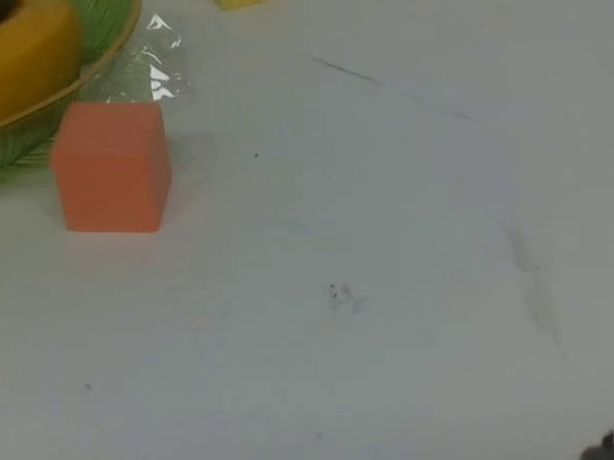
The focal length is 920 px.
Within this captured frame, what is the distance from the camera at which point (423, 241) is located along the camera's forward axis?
33.9cm

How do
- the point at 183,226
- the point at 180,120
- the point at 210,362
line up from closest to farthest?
1. the point at 210,362
2. the point at 183,226
3. the point at 180,120

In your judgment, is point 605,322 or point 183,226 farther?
point 183,226

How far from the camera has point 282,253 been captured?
0.336m

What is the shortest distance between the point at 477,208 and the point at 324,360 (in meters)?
0.096

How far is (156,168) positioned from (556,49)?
207mm

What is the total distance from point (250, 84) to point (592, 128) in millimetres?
150

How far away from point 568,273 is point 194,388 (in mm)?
136

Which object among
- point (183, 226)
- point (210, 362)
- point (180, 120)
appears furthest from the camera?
point (180, 120)

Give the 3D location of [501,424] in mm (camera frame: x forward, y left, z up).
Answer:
(275, -58, -58)

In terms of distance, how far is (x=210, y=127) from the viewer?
0.400m

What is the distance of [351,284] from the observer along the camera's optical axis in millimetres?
323

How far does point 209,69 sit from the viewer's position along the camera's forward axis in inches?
17.21

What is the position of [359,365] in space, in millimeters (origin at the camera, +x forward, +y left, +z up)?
(294, -17, -44)

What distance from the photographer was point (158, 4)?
48.9 cm

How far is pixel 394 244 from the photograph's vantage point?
33.9 cm

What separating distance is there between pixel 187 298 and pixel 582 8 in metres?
0.268

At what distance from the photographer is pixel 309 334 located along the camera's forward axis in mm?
305

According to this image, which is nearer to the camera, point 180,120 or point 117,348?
point 117,348

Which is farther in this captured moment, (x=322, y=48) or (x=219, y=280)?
(x=322, y=48)

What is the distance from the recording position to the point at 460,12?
1.549ft

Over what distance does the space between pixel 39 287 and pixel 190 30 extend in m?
0.190

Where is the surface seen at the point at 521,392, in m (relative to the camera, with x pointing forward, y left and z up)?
(0.284, -0.066, -0.050)
